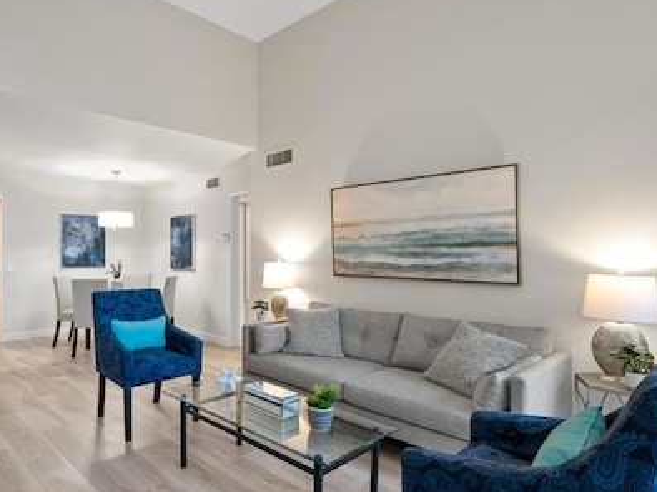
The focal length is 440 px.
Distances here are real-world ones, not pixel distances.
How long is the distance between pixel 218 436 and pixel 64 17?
3.45m

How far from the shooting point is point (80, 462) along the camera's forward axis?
2.45 m

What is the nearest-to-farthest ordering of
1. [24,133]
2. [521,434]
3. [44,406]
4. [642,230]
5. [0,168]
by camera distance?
[521,434]
[642,230]
[44,406]
[24,133]
[0,168]

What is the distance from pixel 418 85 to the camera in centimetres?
367

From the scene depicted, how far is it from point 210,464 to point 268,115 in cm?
353

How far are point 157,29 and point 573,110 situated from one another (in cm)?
346

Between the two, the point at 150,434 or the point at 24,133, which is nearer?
the point at 150,434

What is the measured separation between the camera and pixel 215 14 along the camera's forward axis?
430cm

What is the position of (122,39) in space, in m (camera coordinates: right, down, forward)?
(-1.83, -1.81, 3.71)

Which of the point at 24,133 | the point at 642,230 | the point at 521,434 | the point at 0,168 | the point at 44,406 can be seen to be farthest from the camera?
the point at 0,168

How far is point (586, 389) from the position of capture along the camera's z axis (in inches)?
117

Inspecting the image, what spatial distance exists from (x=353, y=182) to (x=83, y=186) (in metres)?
4.68

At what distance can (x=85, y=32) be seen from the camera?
3467 millimetres

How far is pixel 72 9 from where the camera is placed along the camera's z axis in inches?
133

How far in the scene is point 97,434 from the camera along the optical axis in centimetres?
285

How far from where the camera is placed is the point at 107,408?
3.33 meters

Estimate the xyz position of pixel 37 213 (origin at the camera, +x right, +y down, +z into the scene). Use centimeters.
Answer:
(-425, -47, 594)

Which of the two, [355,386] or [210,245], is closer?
[355,386]

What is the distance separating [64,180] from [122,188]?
2.94 ft

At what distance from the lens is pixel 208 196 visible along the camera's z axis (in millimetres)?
6073

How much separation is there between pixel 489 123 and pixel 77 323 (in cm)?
487

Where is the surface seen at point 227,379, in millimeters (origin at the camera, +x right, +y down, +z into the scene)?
(-652, 842, 2693)
